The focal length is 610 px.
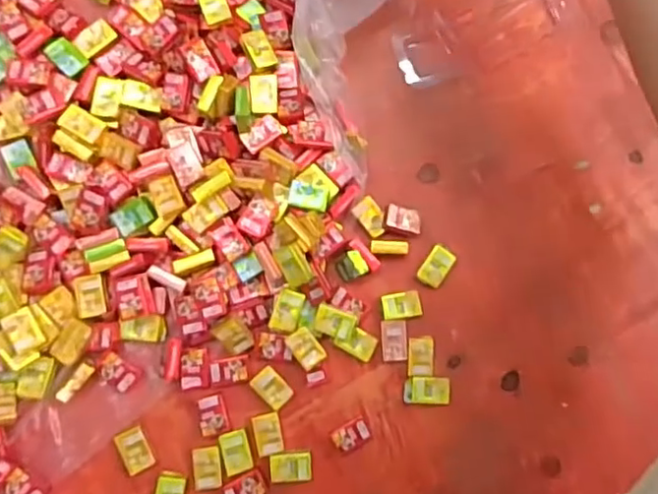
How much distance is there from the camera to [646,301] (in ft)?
1.38

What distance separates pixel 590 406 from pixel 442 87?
9.77 inches

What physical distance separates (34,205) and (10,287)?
0.05 m

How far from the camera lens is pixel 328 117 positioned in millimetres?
397

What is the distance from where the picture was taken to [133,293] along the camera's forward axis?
1.303 ft

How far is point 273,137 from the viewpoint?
15.93 inches

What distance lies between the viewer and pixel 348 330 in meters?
0.40

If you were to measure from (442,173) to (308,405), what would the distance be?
0.18 meters

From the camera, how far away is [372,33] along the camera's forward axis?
419mm

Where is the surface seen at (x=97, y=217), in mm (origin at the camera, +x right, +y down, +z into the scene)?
(-140, -19, 398)

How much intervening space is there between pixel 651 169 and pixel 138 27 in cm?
37.4

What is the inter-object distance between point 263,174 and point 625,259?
263 mm

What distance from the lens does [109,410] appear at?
418 millimetres

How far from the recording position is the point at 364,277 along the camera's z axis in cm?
42.2

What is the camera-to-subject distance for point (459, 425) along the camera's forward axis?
0.41 metres

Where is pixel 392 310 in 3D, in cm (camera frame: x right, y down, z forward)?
(4.4, 4.2, 41.2)

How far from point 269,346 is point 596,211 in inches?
9.80

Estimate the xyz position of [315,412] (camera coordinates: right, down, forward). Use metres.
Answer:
(-0.007, 0.109, 0.415)
